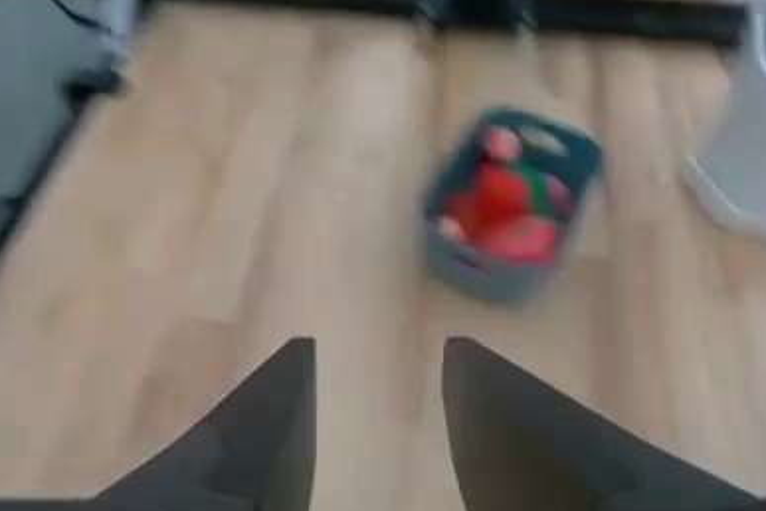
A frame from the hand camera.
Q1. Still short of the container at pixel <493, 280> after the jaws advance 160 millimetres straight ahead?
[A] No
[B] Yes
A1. [B]

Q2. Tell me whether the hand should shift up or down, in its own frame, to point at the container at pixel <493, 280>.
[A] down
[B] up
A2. [A]

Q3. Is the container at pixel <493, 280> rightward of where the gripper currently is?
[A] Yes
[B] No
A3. [A]

